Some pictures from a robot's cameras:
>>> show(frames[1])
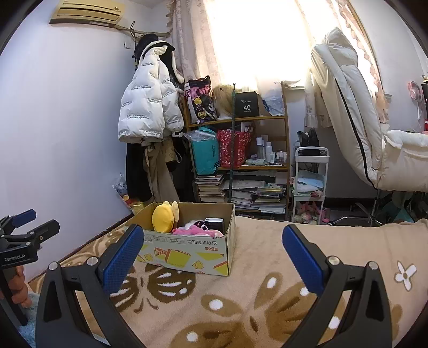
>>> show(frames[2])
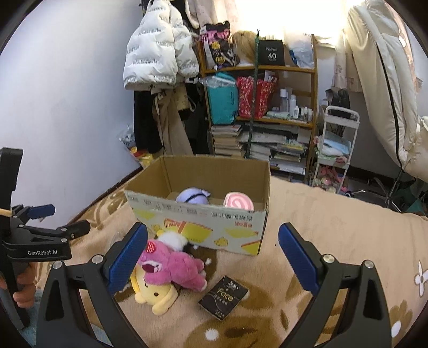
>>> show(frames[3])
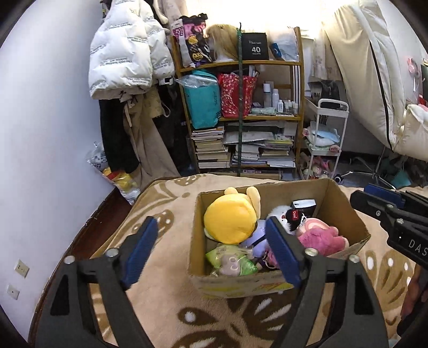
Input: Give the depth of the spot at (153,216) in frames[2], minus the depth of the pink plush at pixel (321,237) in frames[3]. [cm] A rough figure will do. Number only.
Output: 11
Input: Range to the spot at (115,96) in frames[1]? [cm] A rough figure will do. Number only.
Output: 113
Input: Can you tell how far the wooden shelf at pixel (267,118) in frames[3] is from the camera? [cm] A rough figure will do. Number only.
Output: 86
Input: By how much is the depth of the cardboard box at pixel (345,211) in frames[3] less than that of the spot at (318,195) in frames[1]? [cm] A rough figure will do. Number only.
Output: 57
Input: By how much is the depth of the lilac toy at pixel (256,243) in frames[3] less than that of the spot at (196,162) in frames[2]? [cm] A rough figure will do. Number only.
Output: 12
